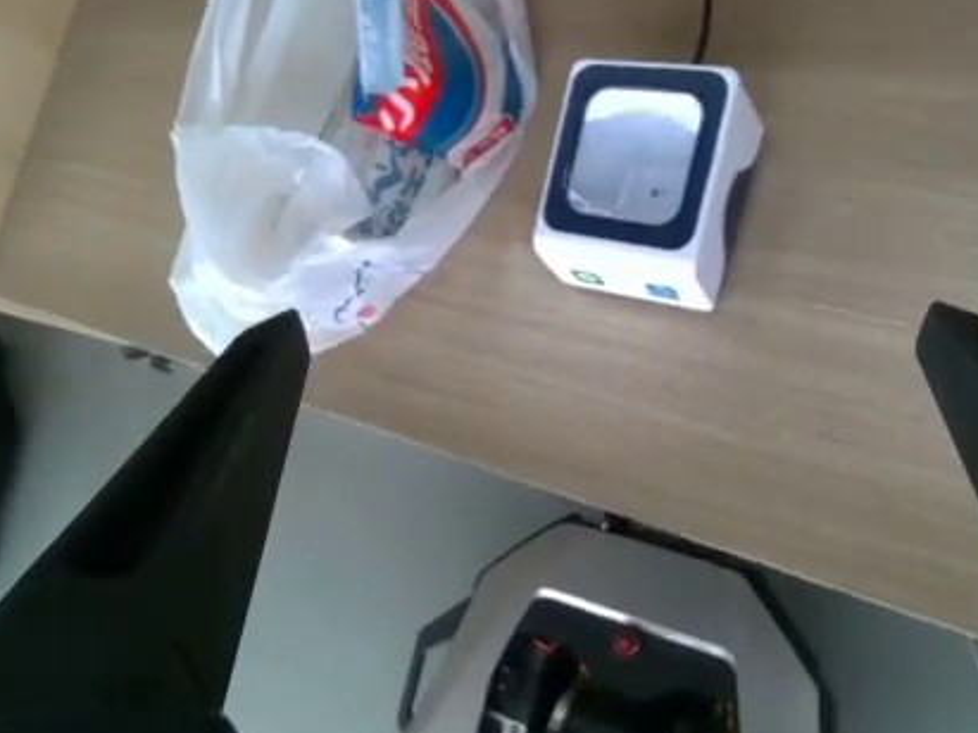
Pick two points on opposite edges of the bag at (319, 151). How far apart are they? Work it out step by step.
Actual span ≈ 21.2 cm
Edges: (174, 151), (512, 151)
Span in pixels = 512 - 174 = 338 px
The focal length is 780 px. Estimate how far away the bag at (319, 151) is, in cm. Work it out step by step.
Depth = focal length · actual span / span in pixels = 780 · 21.2 / 338 = 48.9 cm
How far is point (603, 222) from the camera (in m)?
0.397
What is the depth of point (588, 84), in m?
0.414
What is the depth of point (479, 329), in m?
0.482
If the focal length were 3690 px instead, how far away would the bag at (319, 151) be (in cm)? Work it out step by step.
Depth = focal length · actual span / span in pixels = 3690 · 21.2 / 338 = 231.4 cm
